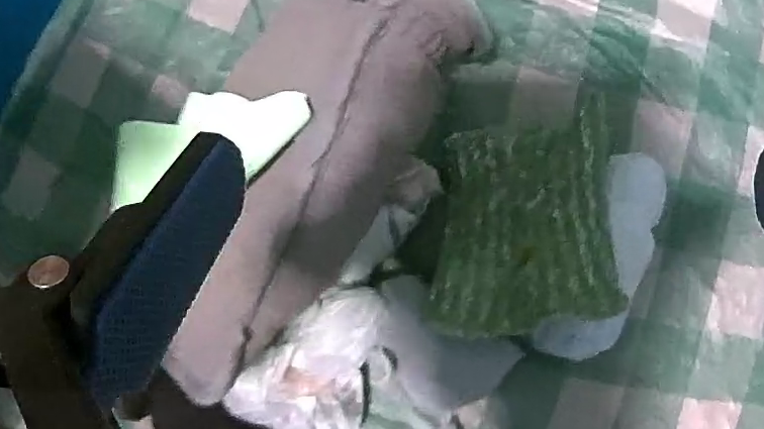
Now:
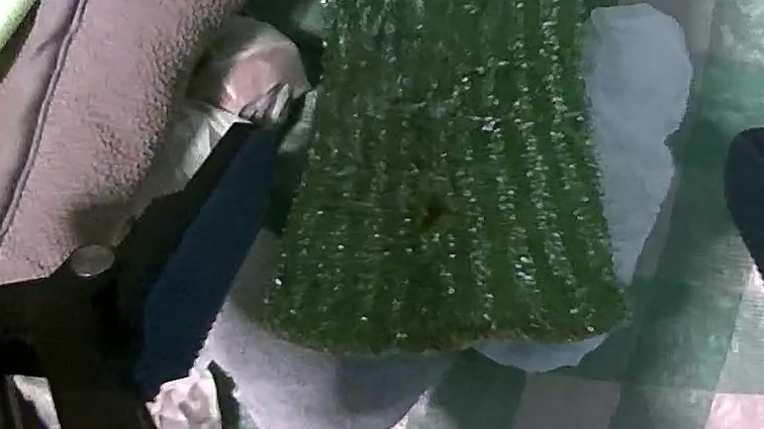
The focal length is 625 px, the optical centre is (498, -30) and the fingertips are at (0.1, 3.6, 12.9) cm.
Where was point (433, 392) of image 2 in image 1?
[502, 382]
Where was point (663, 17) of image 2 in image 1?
[652, 161]
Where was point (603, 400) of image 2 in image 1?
[613, 398]
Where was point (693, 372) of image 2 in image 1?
[671, 382]
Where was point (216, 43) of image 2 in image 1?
[398, 167]
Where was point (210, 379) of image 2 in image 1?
[359, 375]
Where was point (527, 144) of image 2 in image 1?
[575, 224]
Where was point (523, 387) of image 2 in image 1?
[562, 385]
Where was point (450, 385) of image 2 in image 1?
[514, 376]
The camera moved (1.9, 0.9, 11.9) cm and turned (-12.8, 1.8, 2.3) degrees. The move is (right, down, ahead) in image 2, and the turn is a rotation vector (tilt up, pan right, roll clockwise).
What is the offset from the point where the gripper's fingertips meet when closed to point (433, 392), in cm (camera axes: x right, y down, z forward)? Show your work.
Match in image 1: (502, 382)
Lens distortion: too large to triangulate
Depth ≈ 14.7 cm
Right of the camera ≈ -1.8 cm
Down from the camera ≈ 12.0 cm
From the fingertips = (right, down, depth) − fingertips = (-1.8, 12.0, 14.7) − (0.1, 3.6, 12.9) = (-1.9, 8.4, 1.8) cm
Would closing now pinch that exact spot? no
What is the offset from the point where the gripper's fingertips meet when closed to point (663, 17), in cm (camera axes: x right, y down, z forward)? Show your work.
Match in image 1: (652, 161)
Lens distortion: too large to triangulate
Depth ≈ 14.2 cm
Right of the camera ≈ 3.9 cm
Down from the camera ≈ 1.1 cm
From the fingertips = (right, down, depth) − fingertips = (3.9, 1.1, 14.2) − (0.1, 3.6, 12.9) = (3.8, -2.5, 1.3) cm
Would closing now pinch that exact spot? no
